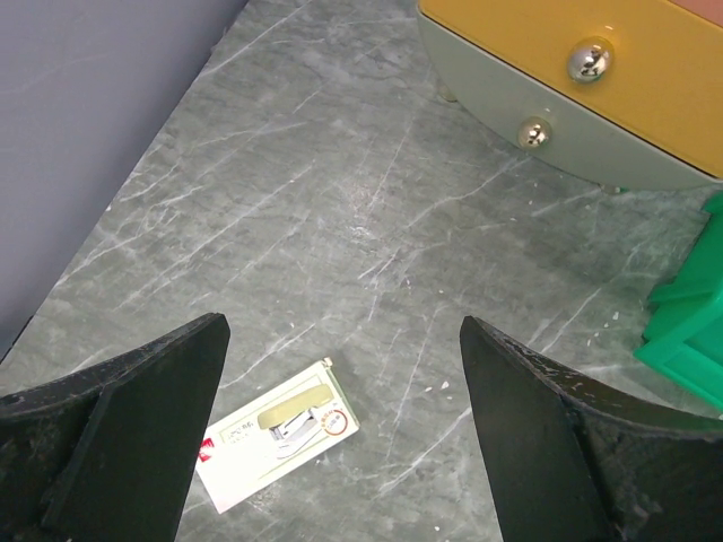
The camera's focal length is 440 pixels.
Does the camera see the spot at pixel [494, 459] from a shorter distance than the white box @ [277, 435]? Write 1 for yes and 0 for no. 1
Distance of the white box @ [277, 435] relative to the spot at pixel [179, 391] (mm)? Roughly 198mm
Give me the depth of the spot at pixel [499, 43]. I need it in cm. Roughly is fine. Roughly 26cm
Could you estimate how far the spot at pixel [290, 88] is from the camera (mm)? Roughly 384mm
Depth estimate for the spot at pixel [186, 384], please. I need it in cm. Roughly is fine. Roughly 12cm
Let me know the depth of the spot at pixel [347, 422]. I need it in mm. Roughly 302mm
